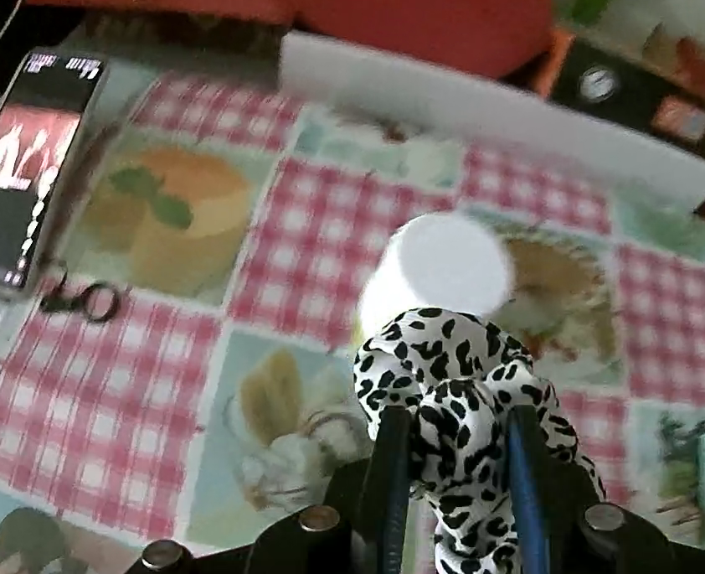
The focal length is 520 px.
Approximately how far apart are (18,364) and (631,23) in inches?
29.61

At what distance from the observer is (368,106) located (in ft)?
1.33

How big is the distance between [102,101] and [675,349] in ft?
1.52

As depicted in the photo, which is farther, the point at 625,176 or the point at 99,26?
the point at 99,26

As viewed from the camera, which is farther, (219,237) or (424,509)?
(219,237)

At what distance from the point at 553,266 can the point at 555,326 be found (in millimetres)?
47

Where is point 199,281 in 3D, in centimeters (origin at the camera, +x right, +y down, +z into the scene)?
(-8.9, -0.3, 29.0)

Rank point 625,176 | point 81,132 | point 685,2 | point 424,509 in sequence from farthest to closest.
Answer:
point 685,2 → point 625,176 → point 81,132 → point 424,509

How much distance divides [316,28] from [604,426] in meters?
0.36

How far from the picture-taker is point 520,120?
38.6cm

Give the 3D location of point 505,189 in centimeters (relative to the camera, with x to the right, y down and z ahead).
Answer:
(10.9, -7.1, 35.7)

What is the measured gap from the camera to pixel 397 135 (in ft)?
1.21

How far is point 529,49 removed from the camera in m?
0.35

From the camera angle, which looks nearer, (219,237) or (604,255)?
(219,237)

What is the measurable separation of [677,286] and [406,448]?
334 mm

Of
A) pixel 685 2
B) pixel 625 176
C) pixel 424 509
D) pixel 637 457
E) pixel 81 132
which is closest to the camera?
pixel 424 509

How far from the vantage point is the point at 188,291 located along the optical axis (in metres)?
0.29

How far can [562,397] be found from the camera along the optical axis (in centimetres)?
28.2

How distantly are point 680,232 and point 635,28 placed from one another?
38.0 centimetres

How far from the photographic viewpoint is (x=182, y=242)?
301 millimetres

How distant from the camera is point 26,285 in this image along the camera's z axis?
264 millimetres

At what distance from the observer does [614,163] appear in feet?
1.29

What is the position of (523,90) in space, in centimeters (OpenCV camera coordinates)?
(13.3, -16.1, 37.8)
